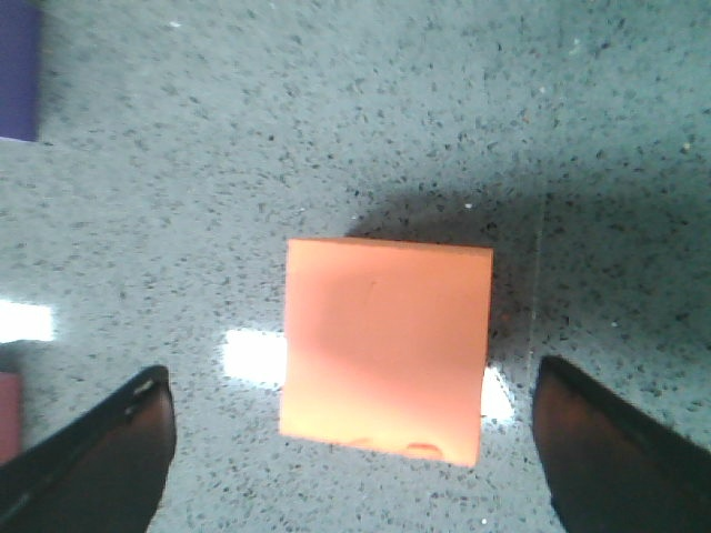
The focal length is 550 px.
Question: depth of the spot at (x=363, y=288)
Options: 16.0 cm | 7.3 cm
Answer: 16.0 cm

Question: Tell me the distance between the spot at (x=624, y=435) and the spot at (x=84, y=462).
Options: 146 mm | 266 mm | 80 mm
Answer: 80 mm

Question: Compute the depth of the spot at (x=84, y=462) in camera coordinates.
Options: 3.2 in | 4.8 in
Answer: 3.2 in

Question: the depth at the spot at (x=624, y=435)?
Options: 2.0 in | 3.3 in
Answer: 3.3 in

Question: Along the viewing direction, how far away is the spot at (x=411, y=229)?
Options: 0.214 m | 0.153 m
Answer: 0.214 m

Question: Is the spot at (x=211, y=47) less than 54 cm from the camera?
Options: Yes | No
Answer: Yes

